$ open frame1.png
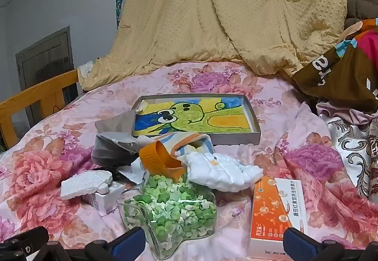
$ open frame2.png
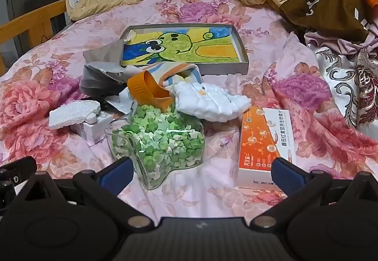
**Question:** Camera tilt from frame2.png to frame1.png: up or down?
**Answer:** up

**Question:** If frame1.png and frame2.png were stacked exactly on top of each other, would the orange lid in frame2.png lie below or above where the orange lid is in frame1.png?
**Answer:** above

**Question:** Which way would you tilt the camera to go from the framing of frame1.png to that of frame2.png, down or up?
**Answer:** down

